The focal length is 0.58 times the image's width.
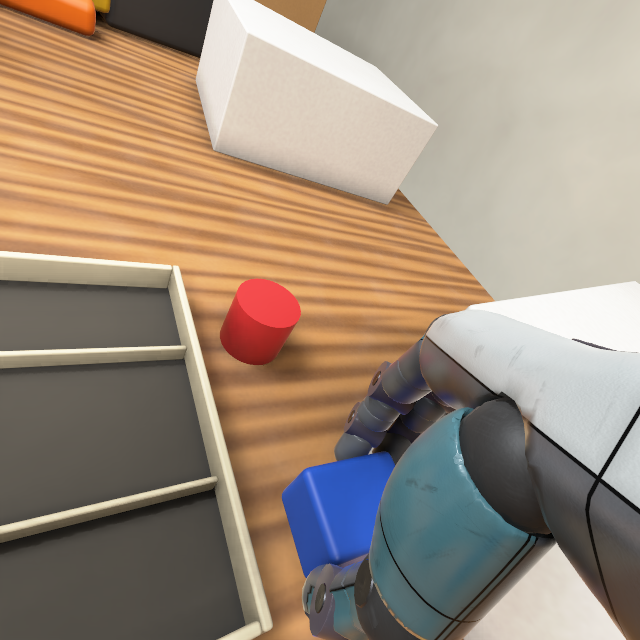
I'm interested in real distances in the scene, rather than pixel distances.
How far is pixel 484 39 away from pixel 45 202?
1.14 m

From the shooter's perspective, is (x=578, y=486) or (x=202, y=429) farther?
(x=202, y=429)

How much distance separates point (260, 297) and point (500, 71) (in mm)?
1029

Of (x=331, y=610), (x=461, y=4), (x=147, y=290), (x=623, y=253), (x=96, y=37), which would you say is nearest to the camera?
(x=331, y=610)

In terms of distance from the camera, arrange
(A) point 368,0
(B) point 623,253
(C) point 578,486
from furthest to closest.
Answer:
(A) point 368,0 > (B) point 623,253 > (C) point 578,486

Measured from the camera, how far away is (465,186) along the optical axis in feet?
3.46

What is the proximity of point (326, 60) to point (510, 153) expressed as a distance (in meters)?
0.59

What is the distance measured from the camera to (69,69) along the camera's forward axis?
54.3 cm

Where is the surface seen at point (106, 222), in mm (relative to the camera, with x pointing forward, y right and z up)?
(369, -205, 93)

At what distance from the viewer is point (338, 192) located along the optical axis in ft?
2.23

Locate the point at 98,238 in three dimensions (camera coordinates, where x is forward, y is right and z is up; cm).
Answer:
(35.0, -20.2, 7.4)

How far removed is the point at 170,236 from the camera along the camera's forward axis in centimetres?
39.7

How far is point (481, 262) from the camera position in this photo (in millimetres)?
1013

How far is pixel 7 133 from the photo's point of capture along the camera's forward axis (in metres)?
0.39

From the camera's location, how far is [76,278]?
0.29 meters

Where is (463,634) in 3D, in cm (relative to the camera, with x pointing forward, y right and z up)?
(9.8, 3.6, -8.0)

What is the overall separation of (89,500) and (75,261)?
16.7 cm

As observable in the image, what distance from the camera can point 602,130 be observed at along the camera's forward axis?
2.601ft

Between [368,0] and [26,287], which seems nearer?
[26,287]

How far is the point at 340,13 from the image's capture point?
59.59 inches

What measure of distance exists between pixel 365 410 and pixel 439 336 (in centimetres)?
8.4

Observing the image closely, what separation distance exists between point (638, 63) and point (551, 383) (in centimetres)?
101.0
